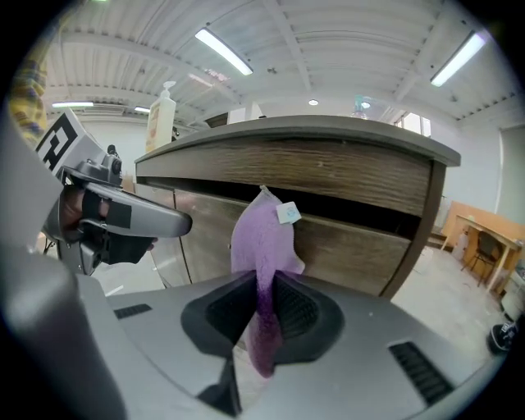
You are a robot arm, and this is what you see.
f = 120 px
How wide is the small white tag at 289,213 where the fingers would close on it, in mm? 18 mm
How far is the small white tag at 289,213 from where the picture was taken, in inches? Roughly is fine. 4 in
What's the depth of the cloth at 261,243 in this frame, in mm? 103 mm
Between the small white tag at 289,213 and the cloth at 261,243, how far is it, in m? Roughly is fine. 0.04 m
